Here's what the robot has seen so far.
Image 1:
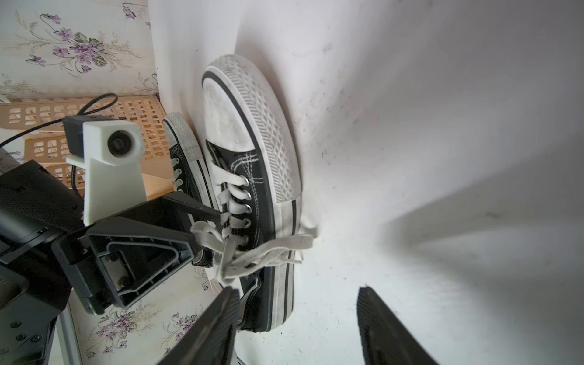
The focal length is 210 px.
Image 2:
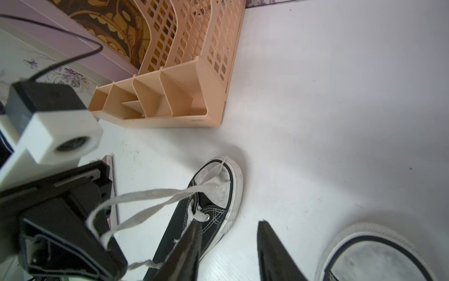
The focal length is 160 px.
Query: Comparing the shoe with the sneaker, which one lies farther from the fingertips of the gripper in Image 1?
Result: the shoe
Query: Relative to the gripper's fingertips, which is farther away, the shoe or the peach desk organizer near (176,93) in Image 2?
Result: the peach desk organizer
